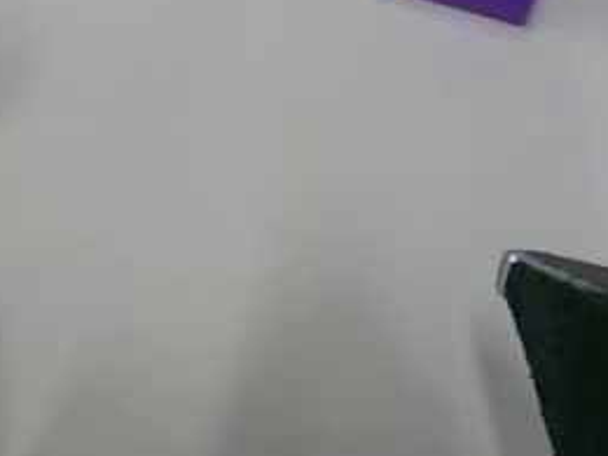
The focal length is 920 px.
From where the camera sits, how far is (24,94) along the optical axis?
149 millimetres

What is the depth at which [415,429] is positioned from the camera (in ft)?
0.385

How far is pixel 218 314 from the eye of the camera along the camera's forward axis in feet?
0.408

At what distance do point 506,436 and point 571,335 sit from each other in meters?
0.025

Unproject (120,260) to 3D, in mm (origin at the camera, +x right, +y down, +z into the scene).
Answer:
(-26, 5, 128)

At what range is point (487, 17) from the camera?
0.178 meters

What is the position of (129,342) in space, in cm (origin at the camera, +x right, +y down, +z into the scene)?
(-2.3, 1.5, 11.9)

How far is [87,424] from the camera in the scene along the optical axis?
11.1cm

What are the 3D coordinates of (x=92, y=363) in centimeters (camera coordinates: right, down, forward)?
(-2.7, 1.8, 11.7)

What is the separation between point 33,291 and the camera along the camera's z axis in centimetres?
12.2

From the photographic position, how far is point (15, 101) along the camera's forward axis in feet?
0.484

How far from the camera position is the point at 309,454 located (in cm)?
11.3

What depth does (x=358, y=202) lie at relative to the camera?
141 mm
